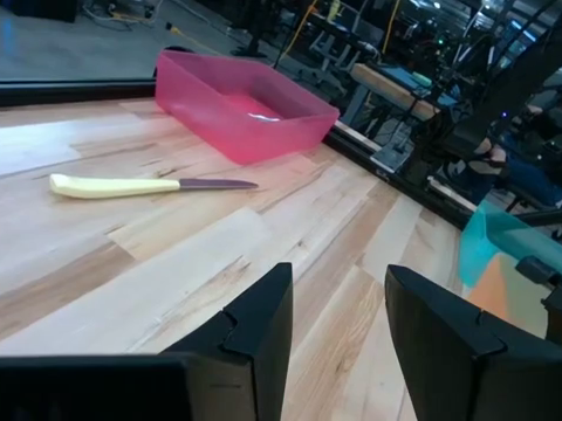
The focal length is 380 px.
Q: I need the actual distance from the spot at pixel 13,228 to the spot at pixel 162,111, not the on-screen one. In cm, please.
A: ~28.2 centimetres
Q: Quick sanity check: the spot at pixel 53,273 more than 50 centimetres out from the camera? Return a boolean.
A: False
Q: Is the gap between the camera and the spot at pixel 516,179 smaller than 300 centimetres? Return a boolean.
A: True
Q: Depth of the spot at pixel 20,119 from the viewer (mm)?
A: ~373 millimetres
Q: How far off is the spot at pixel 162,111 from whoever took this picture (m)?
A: ~0.511 metres
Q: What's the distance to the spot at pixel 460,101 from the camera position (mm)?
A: ~581 millimetres
